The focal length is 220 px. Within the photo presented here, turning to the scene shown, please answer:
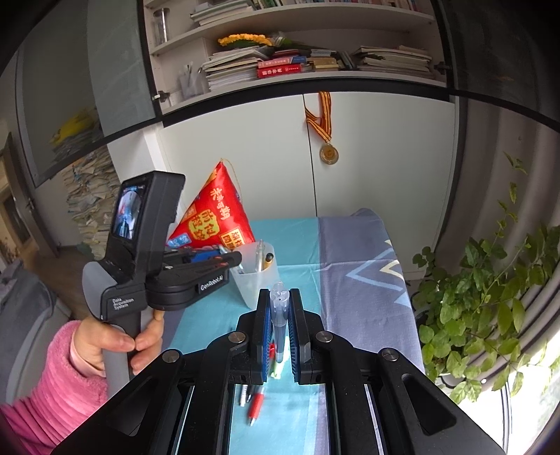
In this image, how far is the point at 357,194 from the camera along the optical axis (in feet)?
2.30

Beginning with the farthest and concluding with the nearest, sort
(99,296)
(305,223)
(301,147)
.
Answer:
(301,147) → (305,223) → (99,296)

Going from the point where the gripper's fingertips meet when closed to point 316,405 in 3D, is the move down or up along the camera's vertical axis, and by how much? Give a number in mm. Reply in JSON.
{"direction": "down", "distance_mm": 174}

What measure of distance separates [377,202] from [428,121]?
0.35 metres

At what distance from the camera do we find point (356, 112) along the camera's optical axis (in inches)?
21.04

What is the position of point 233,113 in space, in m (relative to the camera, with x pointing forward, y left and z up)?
(0.585, 0.138, 0.393)

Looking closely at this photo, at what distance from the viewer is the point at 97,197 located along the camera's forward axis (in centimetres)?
90.5

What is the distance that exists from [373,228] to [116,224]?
0.49m

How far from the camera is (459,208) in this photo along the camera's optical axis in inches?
24.14

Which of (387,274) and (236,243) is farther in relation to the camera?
(236,243)

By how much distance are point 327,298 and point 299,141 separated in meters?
0.49

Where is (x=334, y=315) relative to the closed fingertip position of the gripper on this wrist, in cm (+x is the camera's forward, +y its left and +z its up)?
(19.0, -8.8, -8.5)

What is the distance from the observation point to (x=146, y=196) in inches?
5.02

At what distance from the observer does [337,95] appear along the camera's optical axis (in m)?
0.51

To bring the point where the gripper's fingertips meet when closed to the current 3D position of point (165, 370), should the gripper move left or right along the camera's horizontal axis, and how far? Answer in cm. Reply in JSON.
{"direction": "left", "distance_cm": 4.1}

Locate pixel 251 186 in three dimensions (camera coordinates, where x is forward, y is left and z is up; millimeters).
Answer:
(738, 94, 186)

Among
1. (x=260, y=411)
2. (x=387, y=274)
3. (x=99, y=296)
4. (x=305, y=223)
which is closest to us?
(x=99, y=296)

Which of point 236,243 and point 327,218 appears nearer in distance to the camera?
point 236,243

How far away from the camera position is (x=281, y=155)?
0.66m

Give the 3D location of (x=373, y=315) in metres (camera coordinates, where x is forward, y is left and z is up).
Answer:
(0.302, -0.151, -0.122)

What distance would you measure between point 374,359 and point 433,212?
857 millimetres

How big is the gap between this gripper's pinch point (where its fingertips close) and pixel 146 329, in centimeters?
12.6

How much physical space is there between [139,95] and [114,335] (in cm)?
77.7

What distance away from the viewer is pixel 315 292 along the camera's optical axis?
1.187 ft

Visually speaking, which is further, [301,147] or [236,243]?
[301,147]

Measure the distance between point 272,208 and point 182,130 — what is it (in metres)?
0.44

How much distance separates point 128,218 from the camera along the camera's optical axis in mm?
137
